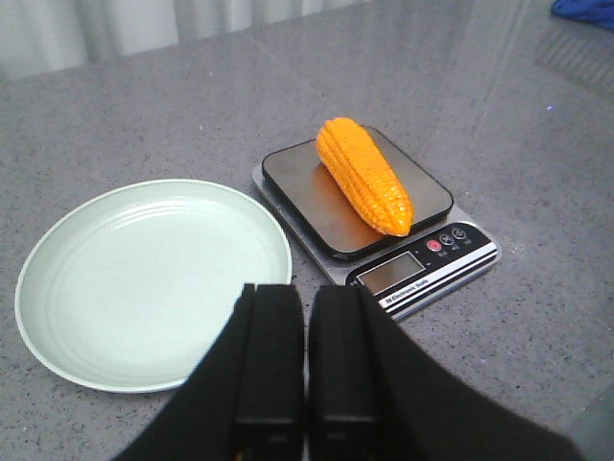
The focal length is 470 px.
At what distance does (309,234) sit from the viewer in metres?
0.397

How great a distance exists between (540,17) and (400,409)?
3.112 feet

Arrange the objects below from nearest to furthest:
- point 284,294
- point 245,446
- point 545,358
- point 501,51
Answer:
point 245,446, point 284,294, point 545,358, point 501,51

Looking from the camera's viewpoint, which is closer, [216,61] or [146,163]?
[146,163]

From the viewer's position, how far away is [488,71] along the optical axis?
68.6 centimetres

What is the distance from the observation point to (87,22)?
0.614m

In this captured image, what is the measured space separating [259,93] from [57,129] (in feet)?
0.777

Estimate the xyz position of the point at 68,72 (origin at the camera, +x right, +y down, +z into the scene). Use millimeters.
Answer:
(-308, -176, 611)

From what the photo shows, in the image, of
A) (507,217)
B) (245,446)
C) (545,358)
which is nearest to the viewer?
(245,446)

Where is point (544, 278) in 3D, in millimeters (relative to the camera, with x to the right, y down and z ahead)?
(201, 58, 403)

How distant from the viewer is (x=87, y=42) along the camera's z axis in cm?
62.3

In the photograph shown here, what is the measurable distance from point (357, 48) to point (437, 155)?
0.272 m

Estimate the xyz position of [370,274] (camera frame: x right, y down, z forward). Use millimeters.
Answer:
(50, 51, 371)

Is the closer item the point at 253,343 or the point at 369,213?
the point at 253,343

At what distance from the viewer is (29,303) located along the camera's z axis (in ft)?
1.086

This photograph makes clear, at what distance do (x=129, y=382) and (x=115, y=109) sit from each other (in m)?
0.360

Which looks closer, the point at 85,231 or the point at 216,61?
the point at 85,231

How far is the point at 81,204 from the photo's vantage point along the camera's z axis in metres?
0.437

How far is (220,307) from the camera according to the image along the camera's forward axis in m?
0.357

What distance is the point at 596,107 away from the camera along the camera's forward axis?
2.055 feet

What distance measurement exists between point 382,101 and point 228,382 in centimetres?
56.8

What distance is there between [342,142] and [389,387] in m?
0.341

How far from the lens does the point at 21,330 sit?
1.011 ft
